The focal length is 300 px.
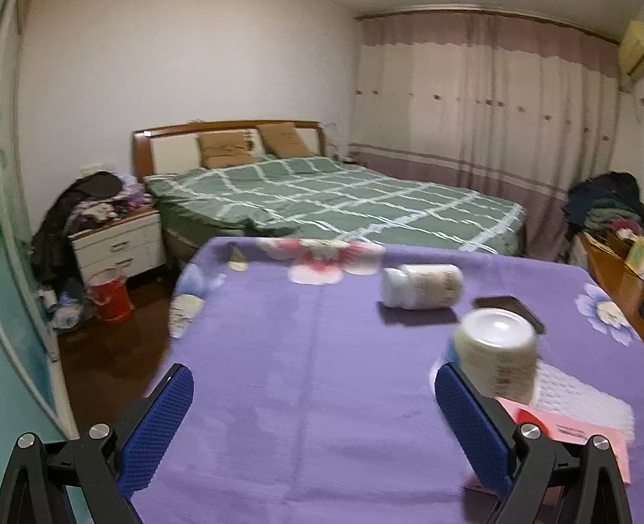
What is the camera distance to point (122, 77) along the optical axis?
1.47 meters

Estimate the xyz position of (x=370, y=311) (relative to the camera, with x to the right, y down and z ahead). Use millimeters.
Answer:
(51, 52, 308)

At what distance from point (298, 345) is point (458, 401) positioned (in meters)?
0.19

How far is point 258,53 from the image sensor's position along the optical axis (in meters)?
2.19

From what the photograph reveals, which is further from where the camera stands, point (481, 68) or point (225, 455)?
point (481, 68)

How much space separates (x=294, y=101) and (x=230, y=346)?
2.96m

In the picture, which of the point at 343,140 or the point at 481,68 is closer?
the point at 481,68

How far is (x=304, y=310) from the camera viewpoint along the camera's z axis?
305mm

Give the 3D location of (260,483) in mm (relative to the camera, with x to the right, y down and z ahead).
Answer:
(-35, 127, 136)

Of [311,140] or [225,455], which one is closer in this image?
[225,455]

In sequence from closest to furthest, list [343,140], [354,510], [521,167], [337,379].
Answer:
[354,510]
[337,379]
[521,167]
[343,140]

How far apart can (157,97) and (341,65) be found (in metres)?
2.14

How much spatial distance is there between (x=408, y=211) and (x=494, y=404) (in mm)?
1412

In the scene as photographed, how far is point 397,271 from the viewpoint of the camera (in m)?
0.30

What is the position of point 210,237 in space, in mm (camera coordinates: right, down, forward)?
(-522, -121, 1339)

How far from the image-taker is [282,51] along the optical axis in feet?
7.74

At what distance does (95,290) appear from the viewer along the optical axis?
1.28m

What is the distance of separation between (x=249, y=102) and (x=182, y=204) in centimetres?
138.4

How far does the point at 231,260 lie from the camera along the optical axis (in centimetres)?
40.5

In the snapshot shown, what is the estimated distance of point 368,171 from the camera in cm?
275.7

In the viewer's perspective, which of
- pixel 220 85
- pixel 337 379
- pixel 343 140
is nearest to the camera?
pixel 337 379

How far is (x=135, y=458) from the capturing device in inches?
2.15

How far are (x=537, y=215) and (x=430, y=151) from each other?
4.252 feet
